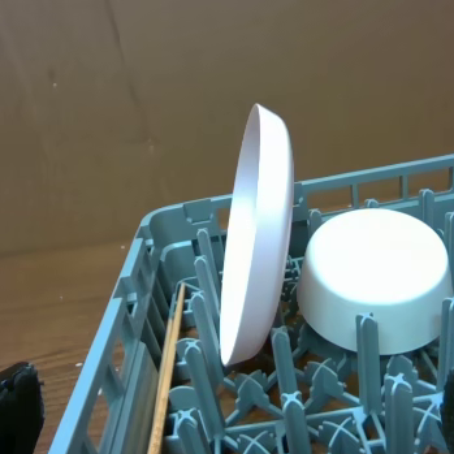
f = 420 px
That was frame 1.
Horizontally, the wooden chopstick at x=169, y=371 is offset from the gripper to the left.
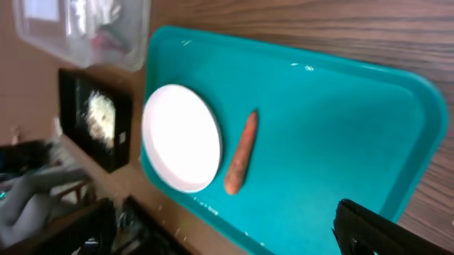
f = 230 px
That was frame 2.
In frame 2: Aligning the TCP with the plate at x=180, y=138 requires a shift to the left.
